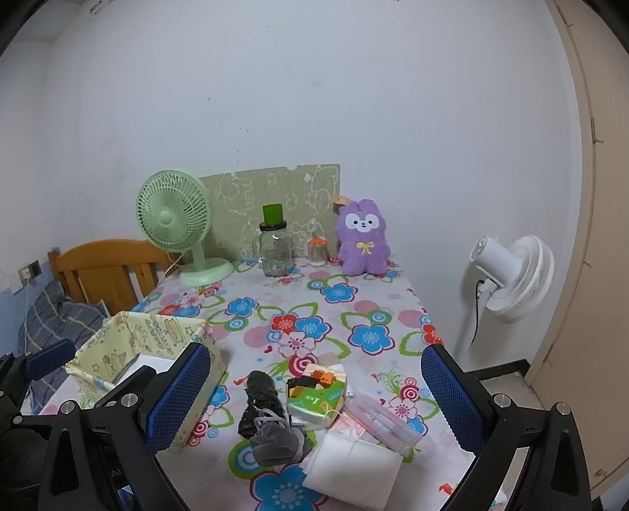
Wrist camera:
farther from viewpoint the grey pouch at pixel (x=275, y=442) vs the spot at pixel (x=154, y=163): the spot at pixel (x=154, y=163)
camera distance the spot at pixel (x=170, y=326) minus the green tissue pack at pixel (x=317, y=396): 8 cm
Distance (the grey pouch at pixel (x=275, y=442), the spot at pixel (x=242, y=108)): 80 cm
measured distance the black bag at pixel (x=258, y=398) to the green tissue pack at pixel (x=317, y=396): 7 cm
camera range to the black bag at pixel (x=258, y=398): 26 cm
the white folded cloth at pixel (x=352, y=471) camera depth: 18 cm
distance from the spot at pixel (x=235, y=411) to the white folded cloth at pixel (x=352, y=471): 18 cm
